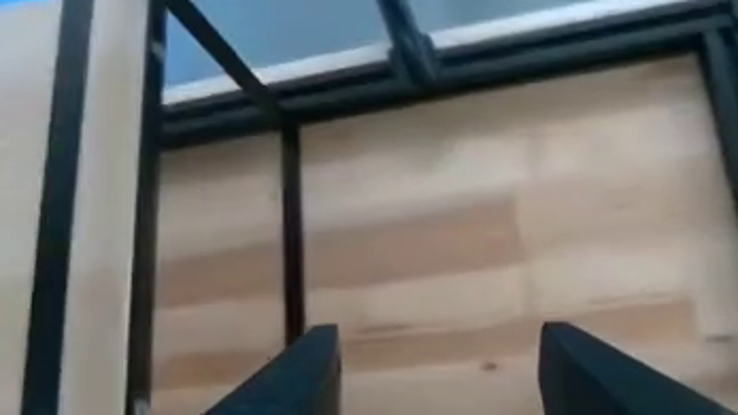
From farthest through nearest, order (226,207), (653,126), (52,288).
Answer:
(226,207), (653,126), (52,288)

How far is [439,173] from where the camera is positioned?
37.1 cm

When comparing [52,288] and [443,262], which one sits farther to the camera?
[443,262]

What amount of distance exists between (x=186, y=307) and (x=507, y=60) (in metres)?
0.22

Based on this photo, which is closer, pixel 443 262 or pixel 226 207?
pixel 443 262

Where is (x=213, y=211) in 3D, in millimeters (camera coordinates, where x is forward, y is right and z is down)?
(400, -89, 3)

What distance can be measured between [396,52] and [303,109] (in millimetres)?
64

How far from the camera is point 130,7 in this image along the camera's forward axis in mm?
264

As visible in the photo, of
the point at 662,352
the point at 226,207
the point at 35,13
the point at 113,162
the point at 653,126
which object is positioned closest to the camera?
the point at 113,162

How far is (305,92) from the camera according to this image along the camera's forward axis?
1.302 feet

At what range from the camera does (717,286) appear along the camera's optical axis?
1.021ft

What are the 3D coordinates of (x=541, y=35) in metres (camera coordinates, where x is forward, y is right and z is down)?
(0.365, 0.091, -0.091)

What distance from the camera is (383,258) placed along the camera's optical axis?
36.1cm

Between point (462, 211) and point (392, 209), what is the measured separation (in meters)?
0.04

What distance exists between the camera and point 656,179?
1.107 ft

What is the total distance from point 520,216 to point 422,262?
0.06 m

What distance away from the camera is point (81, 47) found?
242 mm

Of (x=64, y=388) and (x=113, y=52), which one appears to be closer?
(x=64, y=388)

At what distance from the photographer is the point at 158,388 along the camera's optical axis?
14.54 inches

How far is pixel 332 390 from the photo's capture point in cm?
9.2

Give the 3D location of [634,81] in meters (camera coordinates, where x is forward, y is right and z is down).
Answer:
(0.358, 0.139, -0.065)

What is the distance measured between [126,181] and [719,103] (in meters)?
0.27

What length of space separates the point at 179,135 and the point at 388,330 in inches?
6.86
